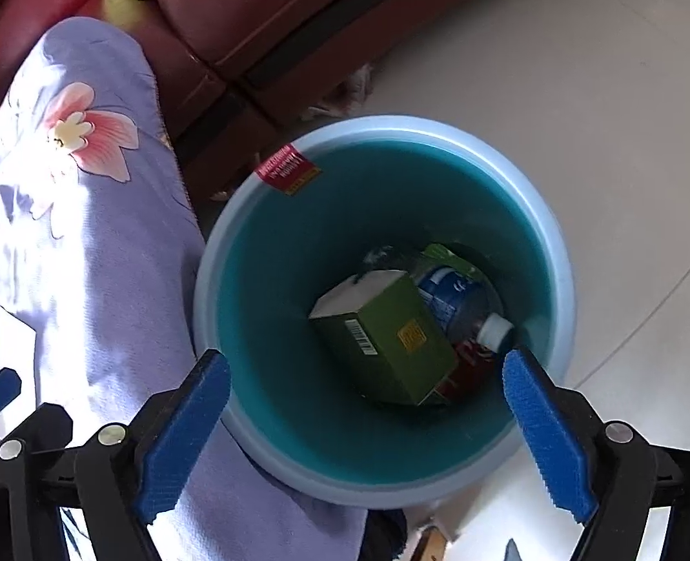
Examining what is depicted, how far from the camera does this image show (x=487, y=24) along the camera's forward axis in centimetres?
66.9

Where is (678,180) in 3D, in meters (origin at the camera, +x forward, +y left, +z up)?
(0.492, -0.577, 0.161)

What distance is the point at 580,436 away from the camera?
6.9 cm

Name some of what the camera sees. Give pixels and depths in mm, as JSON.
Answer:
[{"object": "green carton", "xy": [383, 343], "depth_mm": 303}, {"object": "blue-labelled bottle", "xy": [454, 301], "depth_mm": 333}]

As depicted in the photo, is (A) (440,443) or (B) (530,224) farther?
(A) (440,443)

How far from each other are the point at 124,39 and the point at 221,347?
0.426 m

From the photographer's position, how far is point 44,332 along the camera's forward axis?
237 mm

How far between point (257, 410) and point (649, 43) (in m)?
0.932

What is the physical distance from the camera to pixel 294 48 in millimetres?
510

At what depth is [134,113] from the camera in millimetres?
331

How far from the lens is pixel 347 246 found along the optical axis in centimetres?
36.7

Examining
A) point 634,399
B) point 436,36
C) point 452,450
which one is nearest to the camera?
point 452,450

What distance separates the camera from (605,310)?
1.720ft

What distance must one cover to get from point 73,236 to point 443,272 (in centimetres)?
30.6

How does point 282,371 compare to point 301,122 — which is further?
point 301,122

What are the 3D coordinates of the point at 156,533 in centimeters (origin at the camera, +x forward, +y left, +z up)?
(16.9, 10.5, -14.1)

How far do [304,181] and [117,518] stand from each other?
247 millimetres

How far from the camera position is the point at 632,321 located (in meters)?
0.503
